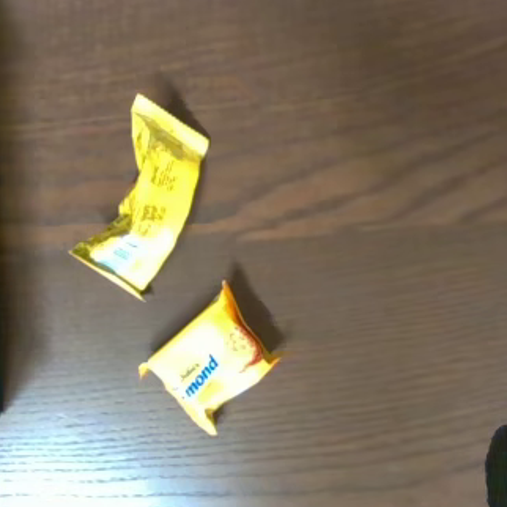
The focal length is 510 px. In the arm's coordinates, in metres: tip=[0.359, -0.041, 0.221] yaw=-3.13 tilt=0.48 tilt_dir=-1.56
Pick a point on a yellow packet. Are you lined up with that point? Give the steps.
Yellow packet: pixel (126, 252)
Going straight down, the gripper lands at: (233, 357)
Gap right in the picture: about -0.062 m
Gap up in the picture: about 0.061 m
Picture right, in the arm's axes = (cos(yaw), sin(yaw)) = (cos(-3.13), sin(-3.13)) = (-1.000, -0.012)
Picture up, in the arm's axes = (-sin(yaw), cos(yaw)) = (0.012, -1.000)
Move = gap right * picture right + gap up * picture up = -0.062 * (-1.000, -0.012) + 0.061 * (0.012, -1.000) = (0.063, -0.060) m
Target = tip + move = (0.359, -0.041) + (0.063, -0.060) = (0.422, -0.101) m
Length of the move = sqrt(0.063^2 + (-0.060)^2) = 0.087 m
Lined up (within 0.02 m)? 0.087 >= 0.02, so no
